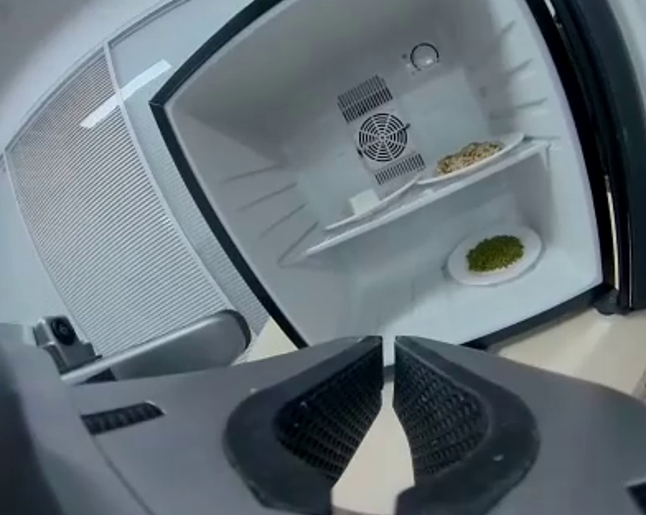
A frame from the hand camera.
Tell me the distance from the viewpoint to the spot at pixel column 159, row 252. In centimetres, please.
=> approx. 135.1 cm
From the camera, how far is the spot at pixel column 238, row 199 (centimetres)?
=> approx. 31.2 cm
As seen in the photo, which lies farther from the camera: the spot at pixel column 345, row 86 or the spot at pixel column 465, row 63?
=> the spot at pixel column 345, row 86
